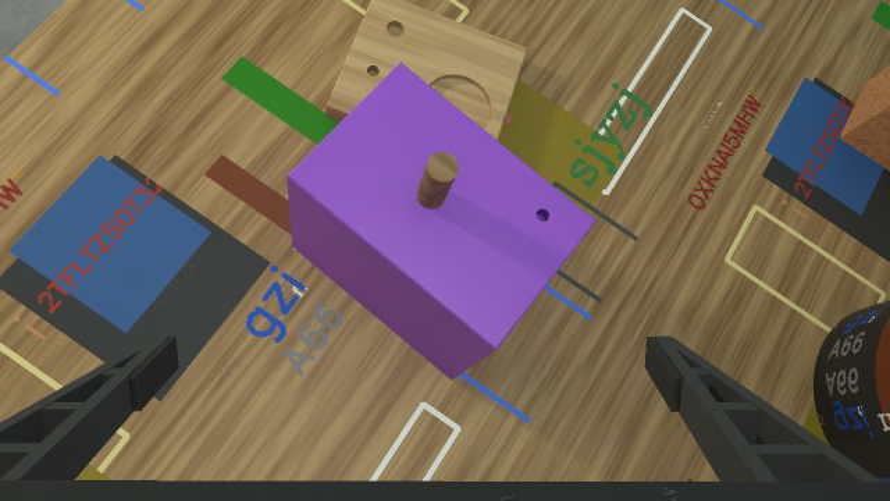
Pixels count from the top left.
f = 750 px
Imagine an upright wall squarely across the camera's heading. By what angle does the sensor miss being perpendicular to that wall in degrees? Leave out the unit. 19
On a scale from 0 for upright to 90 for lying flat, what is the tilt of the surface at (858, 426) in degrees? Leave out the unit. 1
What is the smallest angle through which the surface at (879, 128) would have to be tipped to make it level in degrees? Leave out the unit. 90
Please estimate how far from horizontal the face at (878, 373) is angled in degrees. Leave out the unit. 89
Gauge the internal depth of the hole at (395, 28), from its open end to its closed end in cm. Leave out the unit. 0.4
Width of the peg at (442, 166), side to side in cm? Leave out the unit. 0.9
